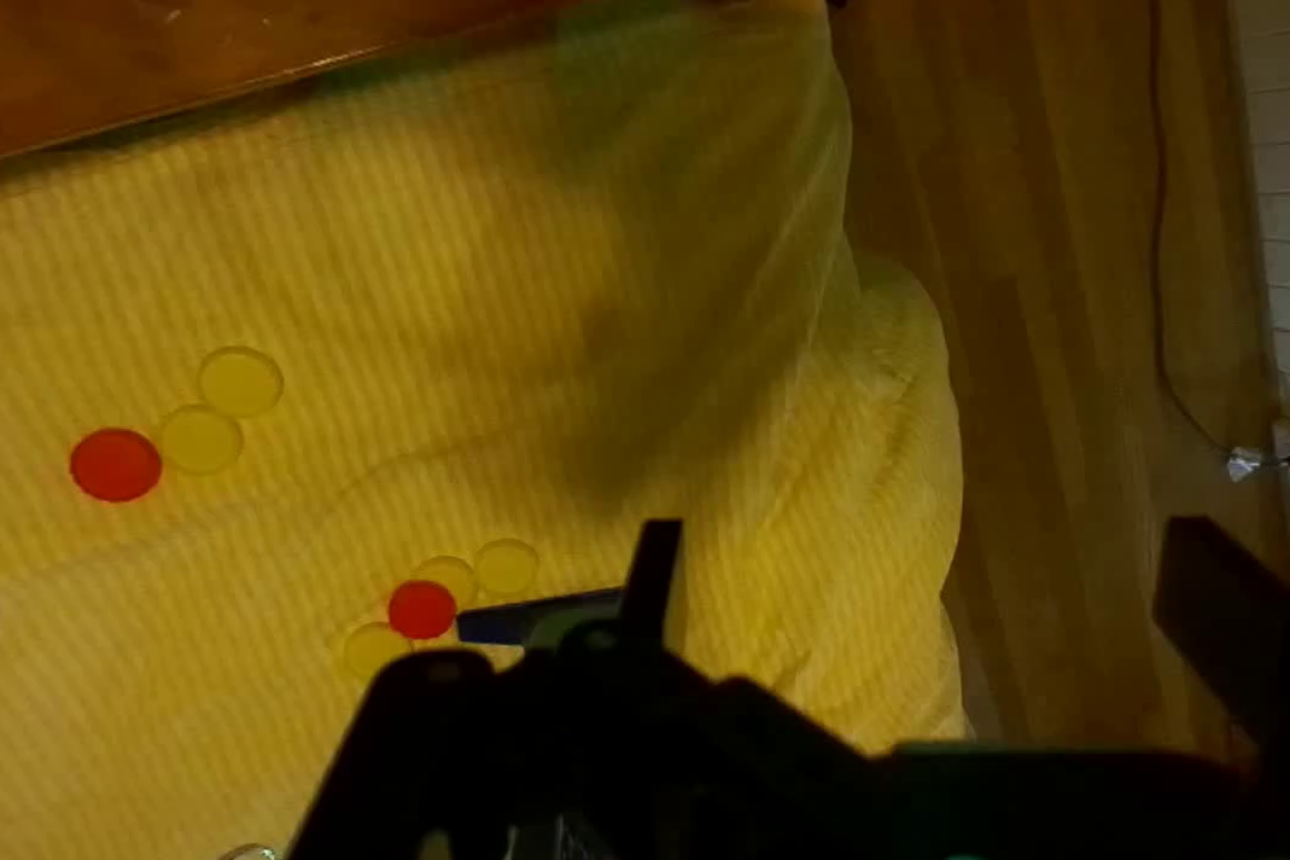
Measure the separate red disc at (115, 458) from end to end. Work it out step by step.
Real span ≈ 3.4 cm
Edge pixels: (115, 428), (115, 503)
Span in the image = 503 − 428 = 75 px
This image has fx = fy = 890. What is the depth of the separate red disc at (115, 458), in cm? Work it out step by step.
Distance = focal length × real span / span in the image = 890 × 3.4 / 75 = 40.3 cm
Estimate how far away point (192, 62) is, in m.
0.335
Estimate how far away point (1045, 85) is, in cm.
128.8
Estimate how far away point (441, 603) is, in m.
0.450
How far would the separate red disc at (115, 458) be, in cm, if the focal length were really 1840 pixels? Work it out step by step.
Distance = focal length × real span / span in the image = 1840 × 3.4 / 75 = 83.4 cm
